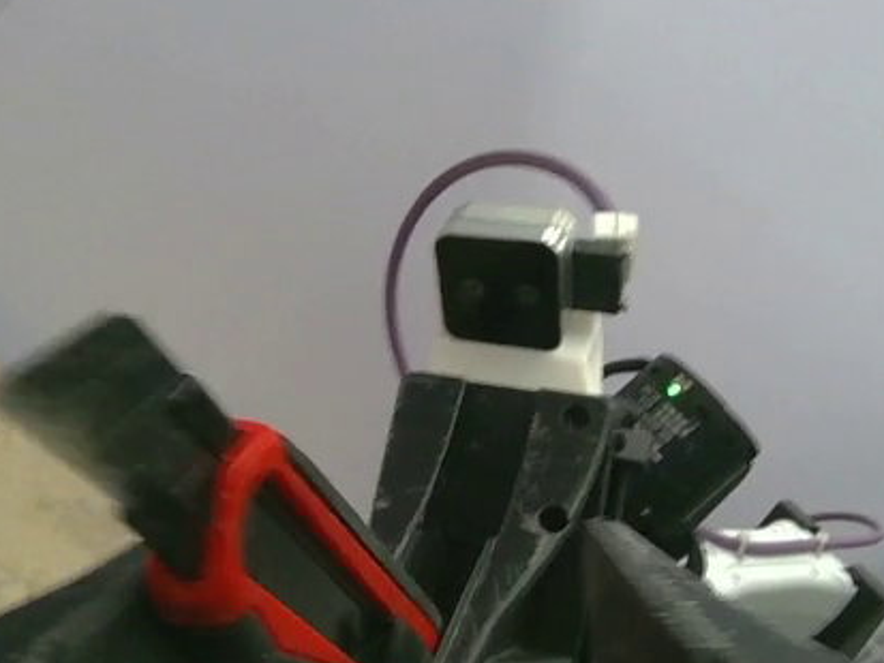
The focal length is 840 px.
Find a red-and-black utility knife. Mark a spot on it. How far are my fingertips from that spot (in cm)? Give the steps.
Where the fingertips would meet: pixel (399, 540), depth ≈ 14.8 cm
Red-and-black utility knife: pixel (272, 582), depth ≈ 12.3 cm
Ahead = object depth − fingertip depth = 12.3 − 14.8 = -2.5 cm
Right of the fingertips ≈ -1.7 cm
Down from the fingertips ≈ 0.2 cm
Straight-line distance = √(ahead² + right² + down²) = √((-2.5)² + (-1.7)² + 0.2²) = 3.0 cm
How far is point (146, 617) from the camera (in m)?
0.112
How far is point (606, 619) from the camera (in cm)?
13.6
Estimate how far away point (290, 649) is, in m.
0.124
